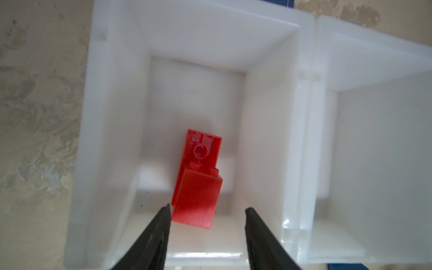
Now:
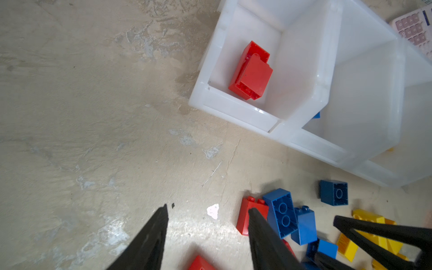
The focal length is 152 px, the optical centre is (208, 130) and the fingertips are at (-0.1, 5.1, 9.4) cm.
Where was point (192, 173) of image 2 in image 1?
out of view
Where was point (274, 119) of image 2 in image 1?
[235, 255]
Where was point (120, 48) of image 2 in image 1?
[15, 192]
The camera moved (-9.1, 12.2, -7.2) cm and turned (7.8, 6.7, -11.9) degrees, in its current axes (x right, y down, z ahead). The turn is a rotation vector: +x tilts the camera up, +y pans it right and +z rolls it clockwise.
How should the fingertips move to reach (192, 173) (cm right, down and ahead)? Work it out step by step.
Same point in image 1: out of view, so can't triangulate
Depth ≈ 19.2 cm
Right of the camera ≈ -2.0 cm
Down from the camera ≈ 5.0 cm
From the fingertips = (right, down, depth) - fingertips = (-2.0, 5.0, 19.2) - (-0.1, 5.1, 9.4) = (-1.9, -0.1, 9.8) cm
If I closed now, would that point be between the fingertips? no
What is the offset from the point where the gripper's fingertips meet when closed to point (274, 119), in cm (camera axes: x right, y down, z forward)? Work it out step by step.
Same point in image 1: (235, 255)
Lens distortion: small
Corrected for the turn = (235, 255) rotated by (-7.8, -6.7, 11.9) degrees = (187, 295)
Shift in y = 295 - 119 = 176 px
Pixels from centre = 295 - 130 = 165 px
Depth = (focal length × move down - pixels from centre × move ahead) / shift = (152 × 12.2 - 165 × (-7.2)) / 176 = (1854.4 - (-1188)) / 176 = 3042.4 / 176 = 17.3 cm
Right of the camera = (x - centre x) × depth / focal length = (274 - 208) × 17.3 / 152 = 7.5 cm
Down from the camera = (y - centre y) × depth / focal length = (119 - 130) × 17.3 / 152 = -1.3 cm
From the fingertips = (right, down, depth) - fingertips = (7.5, -1.3, 17.3) - (-0.1, 5.1, 9.4) = (7.6, -6.4, 7.9) cm
If I closed now, would that point be between the fingertips? no
